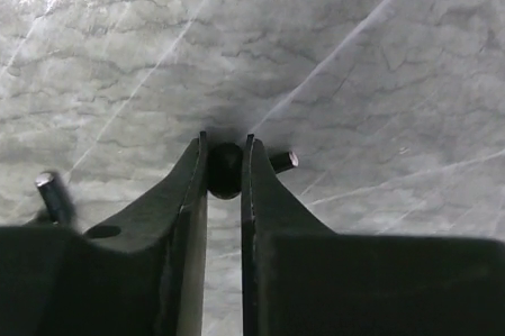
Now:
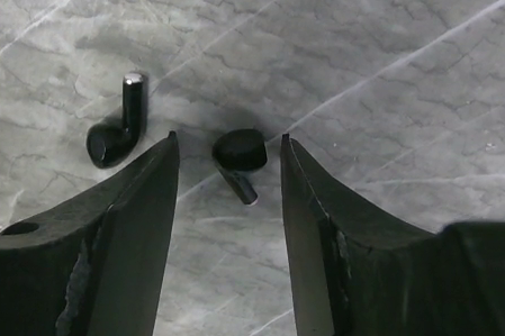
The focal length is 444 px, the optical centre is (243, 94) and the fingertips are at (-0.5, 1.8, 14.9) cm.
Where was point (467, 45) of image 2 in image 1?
[342, 72]
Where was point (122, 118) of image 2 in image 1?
[48, 211]
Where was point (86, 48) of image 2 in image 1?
out of view
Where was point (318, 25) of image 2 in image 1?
[190, 93]
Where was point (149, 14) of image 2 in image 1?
[35, 124]
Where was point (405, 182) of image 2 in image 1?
[332, 199]
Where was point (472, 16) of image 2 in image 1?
[337, 46]
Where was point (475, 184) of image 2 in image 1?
[402, 185]
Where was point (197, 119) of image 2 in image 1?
[117, 194]
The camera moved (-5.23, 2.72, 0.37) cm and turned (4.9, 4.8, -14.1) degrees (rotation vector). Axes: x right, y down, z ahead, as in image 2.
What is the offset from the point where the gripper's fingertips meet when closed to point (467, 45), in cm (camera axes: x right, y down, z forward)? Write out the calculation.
Same point in image 1: (342, 72)
Lens distortion: small
Corrected for the turn = (342, 72) rotated by (-4.9, -4.8, 14.1) degrees = (302, 130)
Shift in x = 302 − 467 = -165 px
Pixels from centre = 302 − 243 = 59 px
Depth = (focal length × move right − pixels from centre × move ahead) ÷ shift = (444 × (-5.23) − 59 × 0.37) ÷ (-165) = (-2322.12 − 21.83) ÷ (-165) = -2343.95 ÷ (-165) = 14.2 cm
Right of the camera = (x − centre x) × depth ÷ focal length = (467 − 243) × 14.2 ÷ 444 = 7.2 cm
Down from the camera = (y − centre y) × depth ÷ focal length = (45 − 94) × 14.2 ÷ 444 = -1.6 cm
Offset = (right, down, depth) − fingertips = (7.2, -1.6, 14.2) − (-0.5, 1.8, 14.9) = (7.7, -3.4, -0.7) cm
Between the fingers? no
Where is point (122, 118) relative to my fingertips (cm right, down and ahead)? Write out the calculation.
Same point in image 1: (48, 211)
Lens distortion: small
Corrected for the turn = (48, 211) rotated by (-4.9, -4.8, 14.1) degrees = (-32, 199)
Shift in x = -32 − 122 = -154 px
Pixels from centre = -32 − 243 = -275 px
Depth = (focal length × move right − pixels from centre × move ahead) ÷ shift = (444 × (-5.23) − (-275) × 0.37) ÷ (-154) = (-2322.12 − (-101.75)) ÷ (-154) = -2220.37 ÷ (-154) = 14.4 cm
Right of the camera = (x − centre x) × depth ÷ focal length = (122 − 243) × 14.4 ÷ 444 = -3.9 cm
Down from the camera = (y − centre y) × depth ÷ focal length = (118 − 94) × 14.4 ÷ 444 = 0.8 cm
Offset = (right, down, depth) − fingertips = (-3.9, 0.8, 14.4) − (-0.5, 1.8, 14.9) = (-3.4, -1.0, -0.5) cm
Between the fingers? maybe
